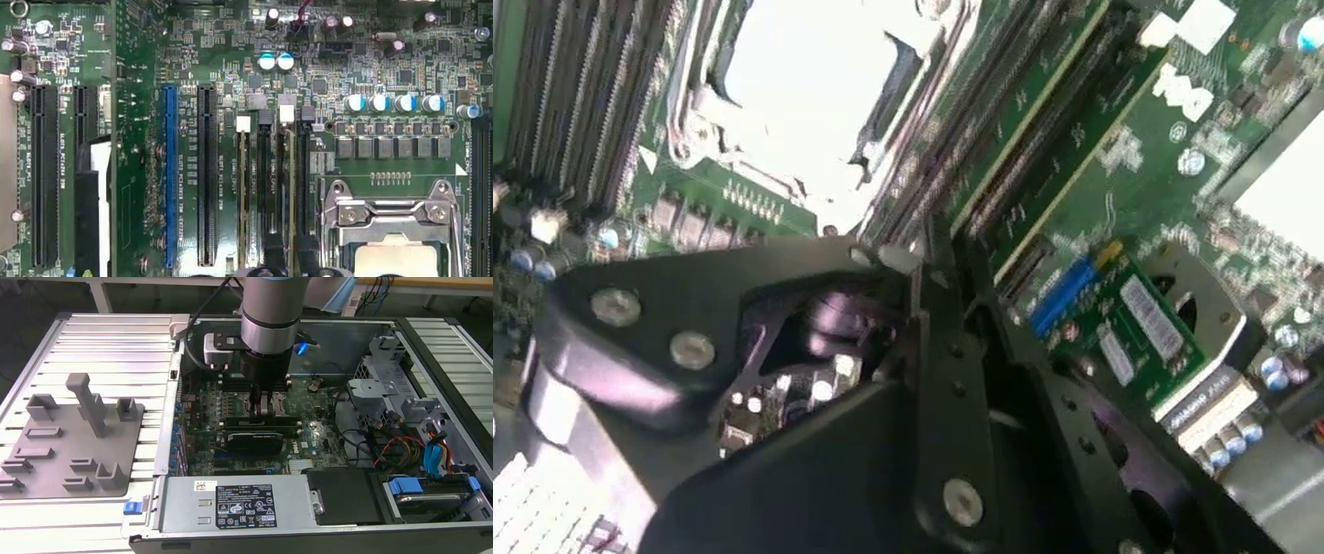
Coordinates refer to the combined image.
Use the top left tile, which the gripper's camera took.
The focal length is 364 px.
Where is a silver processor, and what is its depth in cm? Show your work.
Pixel: (390, 264)
Edge pixels: (355, 261), (436, 262)
Size in pixels = sqrt((436 - 355)**2 + (262 - 261)**2) = 81 px
Real size ~ 4.2 cm
Distance = focal length * real size / size in pixels = 364 * 4.2 / 81 = 18.9 cm
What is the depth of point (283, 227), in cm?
18.6
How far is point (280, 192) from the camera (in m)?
0.186
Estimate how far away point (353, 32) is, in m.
0.190
